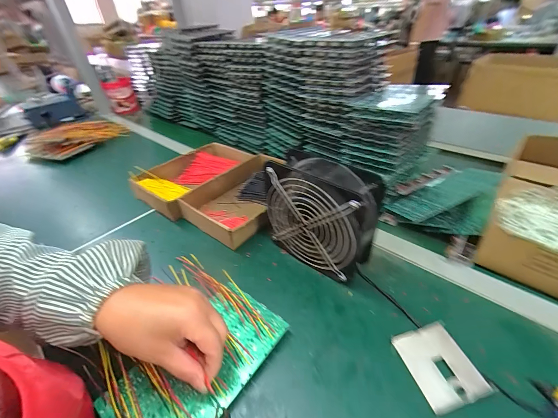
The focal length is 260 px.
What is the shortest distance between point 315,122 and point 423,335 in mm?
413

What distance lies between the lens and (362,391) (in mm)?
256

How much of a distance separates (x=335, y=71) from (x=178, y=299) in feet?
1.410

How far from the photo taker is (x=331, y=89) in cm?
46.2

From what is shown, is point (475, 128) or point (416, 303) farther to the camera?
point (475, 128)

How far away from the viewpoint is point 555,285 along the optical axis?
1.059ft

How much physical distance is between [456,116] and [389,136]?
0.861m

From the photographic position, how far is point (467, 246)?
395mm

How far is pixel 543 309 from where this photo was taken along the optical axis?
0.324 metres

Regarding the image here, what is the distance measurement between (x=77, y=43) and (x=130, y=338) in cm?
134.0

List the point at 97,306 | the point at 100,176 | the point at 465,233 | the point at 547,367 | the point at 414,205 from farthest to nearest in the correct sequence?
the point at 100,176 > the point at 414,205 > the point at 465,233 > the point at 547,367 > the point at 97,306

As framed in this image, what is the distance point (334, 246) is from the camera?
0.326 meters

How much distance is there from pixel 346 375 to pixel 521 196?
1.640 feet

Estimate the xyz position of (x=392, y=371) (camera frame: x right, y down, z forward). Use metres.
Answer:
(0.120, 0.172, 0.269)

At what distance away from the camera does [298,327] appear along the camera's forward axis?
1.025ft

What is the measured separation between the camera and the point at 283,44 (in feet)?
1.658

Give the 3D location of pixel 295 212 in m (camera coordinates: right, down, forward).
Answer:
(0.023, 0.005, 0.342)

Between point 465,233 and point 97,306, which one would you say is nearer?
point 97,306

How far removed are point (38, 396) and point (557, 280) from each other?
1.744ft

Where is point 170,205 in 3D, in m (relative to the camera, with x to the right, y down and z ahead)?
(-0.199, -0.007, 0.469)

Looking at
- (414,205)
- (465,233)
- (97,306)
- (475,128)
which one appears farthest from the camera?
(475,128)

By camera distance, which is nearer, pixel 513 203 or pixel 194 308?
pixel 194 308

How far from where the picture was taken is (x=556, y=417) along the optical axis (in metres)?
0.232
